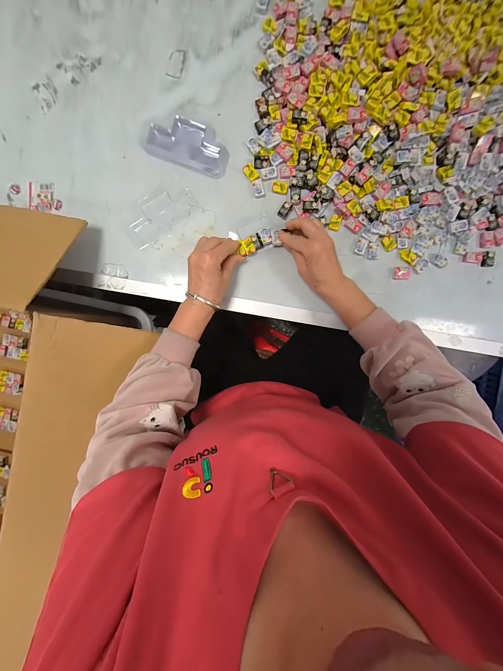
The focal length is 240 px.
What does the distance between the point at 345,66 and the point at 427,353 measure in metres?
0.46

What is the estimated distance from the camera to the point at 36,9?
39.2 cm

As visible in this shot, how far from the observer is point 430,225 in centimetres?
39.7

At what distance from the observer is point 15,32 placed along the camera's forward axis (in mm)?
391

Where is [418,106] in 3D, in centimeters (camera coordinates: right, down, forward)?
(25.3, -34.8, 35.8)

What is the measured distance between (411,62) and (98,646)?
69.5cm

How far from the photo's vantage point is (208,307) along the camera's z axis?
363 millimetres

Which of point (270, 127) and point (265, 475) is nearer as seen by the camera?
point (265, 475)

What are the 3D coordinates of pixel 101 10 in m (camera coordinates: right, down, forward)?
(-0.248, -0.536, 0.389)

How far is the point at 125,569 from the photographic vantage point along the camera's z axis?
16.3cm

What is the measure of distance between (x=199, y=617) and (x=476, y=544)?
7.60 inches

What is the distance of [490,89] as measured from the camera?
359mm

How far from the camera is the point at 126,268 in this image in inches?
16.42

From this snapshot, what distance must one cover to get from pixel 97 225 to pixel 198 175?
0.19 meters

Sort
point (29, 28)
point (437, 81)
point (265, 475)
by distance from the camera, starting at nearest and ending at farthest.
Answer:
point (265, 475) → point (437, 81) → point (29, 28)

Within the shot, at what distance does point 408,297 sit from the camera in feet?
1.38

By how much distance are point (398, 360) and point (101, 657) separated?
1.229 feet

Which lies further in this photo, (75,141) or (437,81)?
(75,141)

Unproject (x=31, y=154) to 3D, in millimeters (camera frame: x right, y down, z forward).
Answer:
(-377, -310, 405)

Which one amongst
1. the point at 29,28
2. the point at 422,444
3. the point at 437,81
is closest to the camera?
the point at 422,444

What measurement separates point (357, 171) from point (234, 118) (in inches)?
8.89

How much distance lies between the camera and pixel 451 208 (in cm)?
39.1
